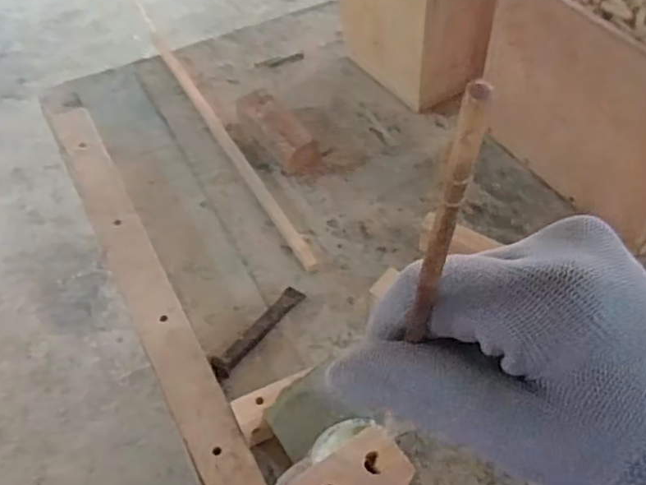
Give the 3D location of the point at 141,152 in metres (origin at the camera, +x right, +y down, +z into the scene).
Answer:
(-0.251, -0.120, 0.920)

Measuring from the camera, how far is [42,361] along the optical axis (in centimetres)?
167.1

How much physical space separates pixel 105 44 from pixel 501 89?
2033 mm

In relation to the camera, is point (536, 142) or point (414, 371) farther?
point (536, 142)

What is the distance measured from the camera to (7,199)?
6.874ft

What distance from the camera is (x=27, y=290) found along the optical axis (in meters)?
1.841

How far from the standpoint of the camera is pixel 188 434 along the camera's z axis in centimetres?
62.7

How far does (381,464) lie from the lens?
0.827ft

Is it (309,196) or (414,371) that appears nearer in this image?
(414,371)

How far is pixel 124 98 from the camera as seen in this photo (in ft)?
3.355

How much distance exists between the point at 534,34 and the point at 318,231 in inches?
14.36

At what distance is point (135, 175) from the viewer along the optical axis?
2.904ft

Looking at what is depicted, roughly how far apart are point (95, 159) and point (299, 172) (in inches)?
10.91

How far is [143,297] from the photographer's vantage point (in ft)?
2.433

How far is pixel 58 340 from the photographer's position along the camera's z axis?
170.8cm

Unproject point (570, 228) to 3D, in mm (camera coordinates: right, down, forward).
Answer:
(68, -3, 170)

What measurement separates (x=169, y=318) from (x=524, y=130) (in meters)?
0.536

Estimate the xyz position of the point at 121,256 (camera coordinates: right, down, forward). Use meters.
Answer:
(-0.242, 0.021, 0.784)

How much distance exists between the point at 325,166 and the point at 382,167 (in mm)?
84

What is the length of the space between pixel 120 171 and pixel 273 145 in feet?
0.694
